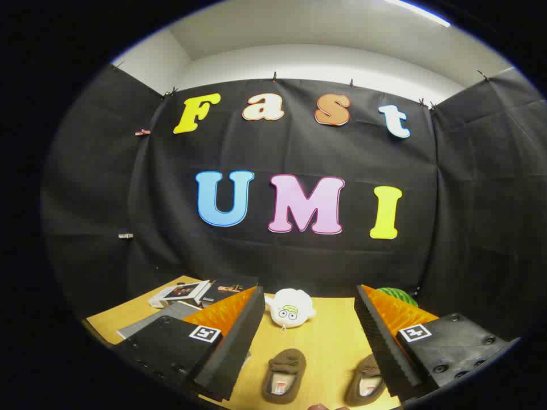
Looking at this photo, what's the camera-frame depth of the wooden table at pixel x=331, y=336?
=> 16.7 in
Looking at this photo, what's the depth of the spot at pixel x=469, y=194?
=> 21.9 in
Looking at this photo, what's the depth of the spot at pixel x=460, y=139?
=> 23.1 in
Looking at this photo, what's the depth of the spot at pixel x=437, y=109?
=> 28.7 in
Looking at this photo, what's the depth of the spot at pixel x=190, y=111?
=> 37.8 in
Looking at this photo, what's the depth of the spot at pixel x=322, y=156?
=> 34.3 in
